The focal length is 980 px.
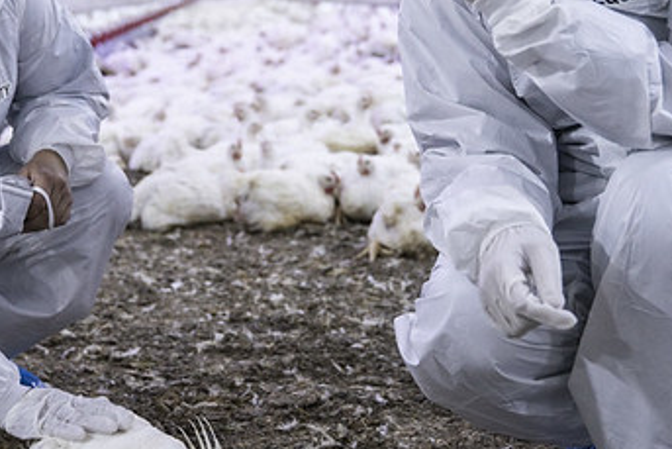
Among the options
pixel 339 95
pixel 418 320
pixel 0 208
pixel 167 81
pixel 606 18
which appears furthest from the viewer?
pixel 167 81

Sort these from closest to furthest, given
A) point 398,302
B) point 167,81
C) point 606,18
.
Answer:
point 606,18 < point 398,302 < point 167,81

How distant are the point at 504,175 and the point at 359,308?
4.59ft

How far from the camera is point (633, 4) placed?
1.69m

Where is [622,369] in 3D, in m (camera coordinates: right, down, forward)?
(0.42, 0.21, 1.53)

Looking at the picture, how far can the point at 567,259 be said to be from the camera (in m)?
1.75

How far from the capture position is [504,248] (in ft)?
4.88

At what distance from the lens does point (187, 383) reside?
2468mm

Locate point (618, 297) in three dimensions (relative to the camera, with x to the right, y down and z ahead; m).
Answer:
(0.41, 0.10, 1.51)

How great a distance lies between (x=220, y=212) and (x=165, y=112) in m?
1.97

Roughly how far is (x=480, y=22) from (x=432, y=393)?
650 millimetres

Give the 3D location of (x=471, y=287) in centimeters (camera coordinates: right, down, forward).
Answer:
(22, 10, 165)

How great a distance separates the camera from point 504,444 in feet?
6.86

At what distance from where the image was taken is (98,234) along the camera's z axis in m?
2.47

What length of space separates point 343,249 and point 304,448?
1.55 m

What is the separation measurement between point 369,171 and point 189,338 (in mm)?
1378

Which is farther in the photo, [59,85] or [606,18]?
[59,85]

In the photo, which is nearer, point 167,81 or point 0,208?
point 0,208

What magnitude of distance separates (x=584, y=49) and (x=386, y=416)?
1.08 metres

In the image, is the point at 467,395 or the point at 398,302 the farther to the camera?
the point at 398,302

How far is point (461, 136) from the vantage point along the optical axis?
5.58ft

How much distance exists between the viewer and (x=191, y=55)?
945cm

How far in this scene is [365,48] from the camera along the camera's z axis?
9.12 metres
